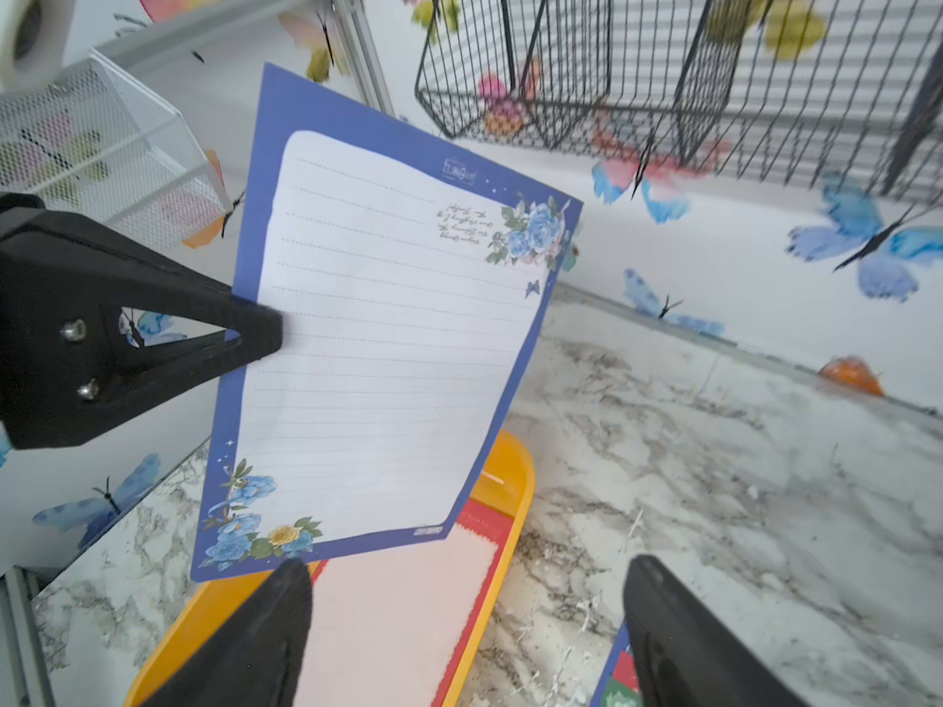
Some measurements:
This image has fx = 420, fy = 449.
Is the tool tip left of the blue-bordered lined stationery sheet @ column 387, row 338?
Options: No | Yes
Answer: No
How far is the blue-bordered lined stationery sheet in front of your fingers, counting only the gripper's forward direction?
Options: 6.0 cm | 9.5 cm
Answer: 9.5 cm
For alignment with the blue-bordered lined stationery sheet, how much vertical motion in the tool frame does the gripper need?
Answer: up 1.3 cm
